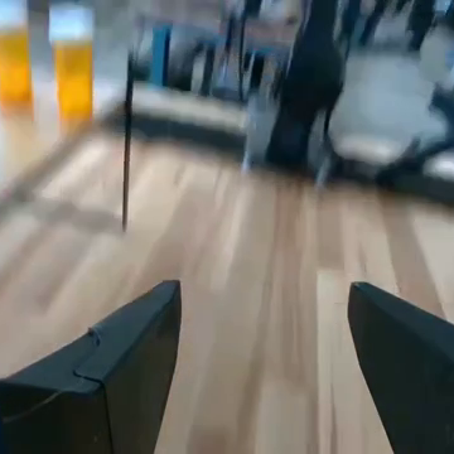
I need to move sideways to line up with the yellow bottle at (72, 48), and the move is 11.7cm to the left.
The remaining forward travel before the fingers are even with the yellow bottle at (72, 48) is 19.1cm.
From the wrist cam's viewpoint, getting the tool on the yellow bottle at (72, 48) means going up.
